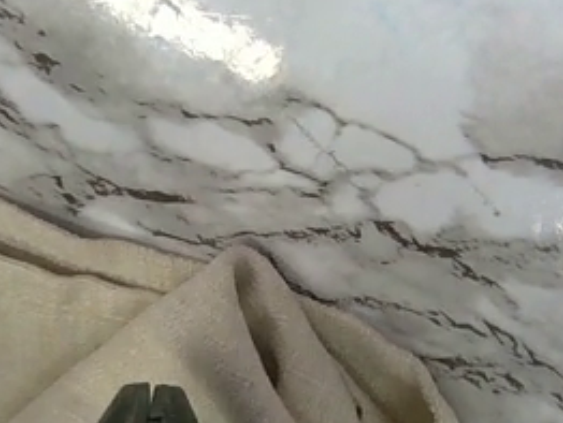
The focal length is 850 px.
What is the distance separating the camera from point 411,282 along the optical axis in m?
0.161

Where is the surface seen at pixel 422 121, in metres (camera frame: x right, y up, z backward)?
(0.023, 0.015, -0.147)

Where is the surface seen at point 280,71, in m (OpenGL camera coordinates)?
(-0.001, 0.024, -0.148)

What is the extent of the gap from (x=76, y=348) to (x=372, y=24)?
0.304 ft

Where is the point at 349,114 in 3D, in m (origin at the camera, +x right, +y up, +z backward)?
(0.011, 0.016, -0.149)

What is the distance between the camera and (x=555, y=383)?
6.41 inches

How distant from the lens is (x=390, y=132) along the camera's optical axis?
0.488ft

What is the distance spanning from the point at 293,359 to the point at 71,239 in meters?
0.052

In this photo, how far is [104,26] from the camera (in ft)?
0.498

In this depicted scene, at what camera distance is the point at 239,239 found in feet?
0.541

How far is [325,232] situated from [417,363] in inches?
1.26

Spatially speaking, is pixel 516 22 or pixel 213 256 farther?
pixel 213 256

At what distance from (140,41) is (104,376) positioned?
0.216 ft

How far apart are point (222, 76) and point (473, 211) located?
50 millimetres

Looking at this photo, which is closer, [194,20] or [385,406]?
[194,20]

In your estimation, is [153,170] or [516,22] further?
[153,170]

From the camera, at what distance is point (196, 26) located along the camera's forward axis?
0.486ft

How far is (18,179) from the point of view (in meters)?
0.171

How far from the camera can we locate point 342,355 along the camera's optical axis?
0.168 m

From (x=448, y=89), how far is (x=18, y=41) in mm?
78

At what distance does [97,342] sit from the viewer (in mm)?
178
